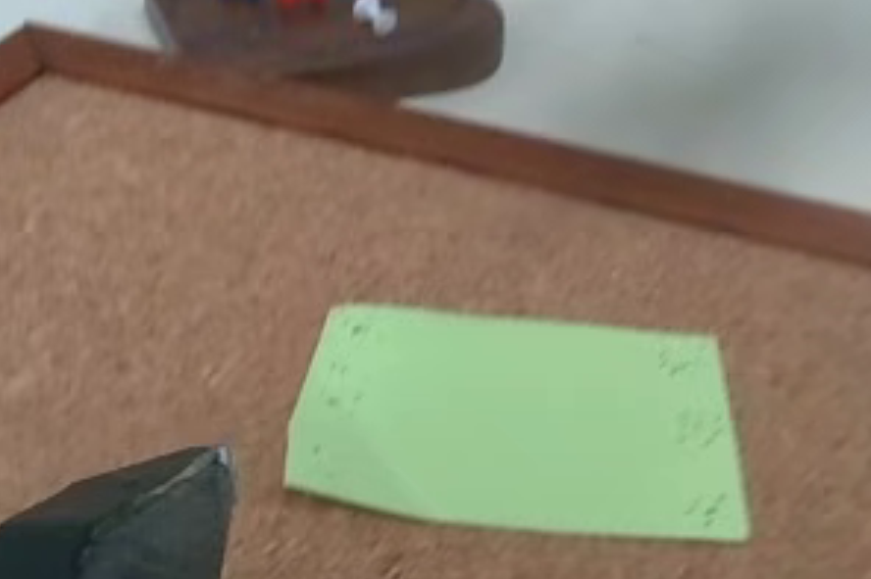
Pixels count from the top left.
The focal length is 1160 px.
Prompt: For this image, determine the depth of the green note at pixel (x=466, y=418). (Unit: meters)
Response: It's 0.201 meters away.

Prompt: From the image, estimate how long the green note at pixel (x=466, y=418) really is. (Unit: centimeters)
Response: That's around 7.6 centimeters.

